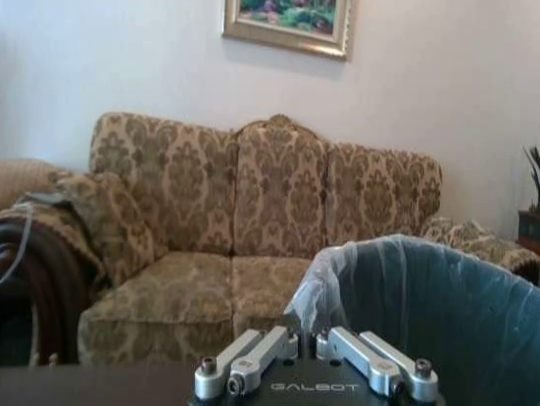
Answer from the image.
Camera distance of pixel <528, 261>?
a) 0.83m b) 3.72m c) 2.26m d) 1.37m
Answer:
d)
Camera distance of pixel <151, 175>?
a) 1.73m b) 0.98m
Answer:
a)
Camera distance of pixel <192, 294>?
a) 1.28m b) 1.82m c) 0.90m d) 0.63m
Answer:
a)
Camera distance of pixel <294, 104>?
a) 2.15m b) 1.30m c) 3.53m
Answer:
a)
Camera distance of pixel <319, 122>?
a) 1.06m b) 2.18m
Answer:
b)
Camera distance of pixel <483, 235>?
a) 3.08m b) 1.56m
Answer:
b)
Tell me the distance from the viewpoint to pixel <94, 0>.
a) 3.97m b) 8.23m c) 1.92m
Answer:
c)
